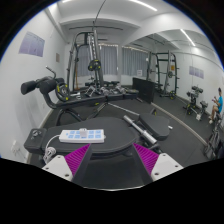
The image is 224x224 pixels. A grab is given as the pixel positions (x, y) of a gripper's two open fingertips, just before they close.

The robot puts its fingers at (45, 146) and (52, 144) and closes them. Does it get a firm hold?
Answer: Yes

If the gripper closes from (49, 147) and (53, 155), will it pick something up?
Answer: Yes

